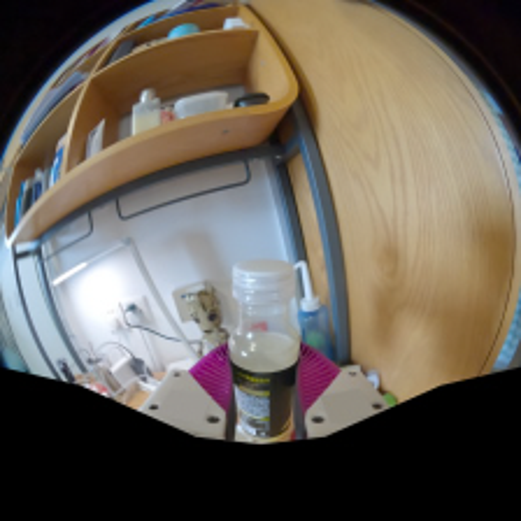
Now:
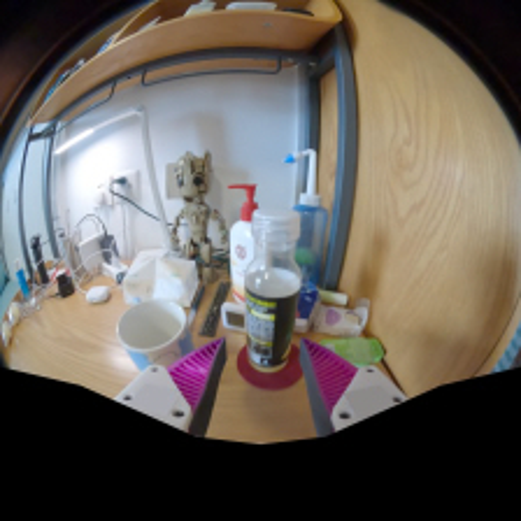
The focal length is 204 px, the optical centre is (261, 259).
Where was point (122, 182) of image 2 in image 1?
[132, 309]
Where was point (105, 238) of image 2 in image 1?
[135, 362]
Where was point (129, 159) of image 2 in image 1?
[131, 286]
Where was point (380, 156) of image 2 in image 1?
[363, 260]
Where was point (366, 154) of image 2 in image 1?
[350, 256]
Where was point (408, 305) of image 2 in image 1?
[405, 371]
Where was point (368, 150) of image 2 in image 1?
[351, 252]
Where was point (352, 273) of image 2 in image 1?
[359, 350]
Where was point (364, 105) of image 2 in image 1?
[339, 205]
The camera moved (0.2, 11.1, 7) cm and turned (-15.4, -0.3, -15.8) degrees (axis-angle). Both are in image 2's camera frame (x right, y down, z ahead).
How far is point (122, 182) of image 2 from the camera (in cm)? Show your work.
In image 1: (132, 309)
Lens distortion: too large to triangulate
Depth ≈ 41.2 cm
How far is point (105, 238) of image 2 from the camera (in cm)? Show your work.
In image 1: (135, 362)
Lens distortion: too large to triangulate
Depth ≈ 40.1 cm
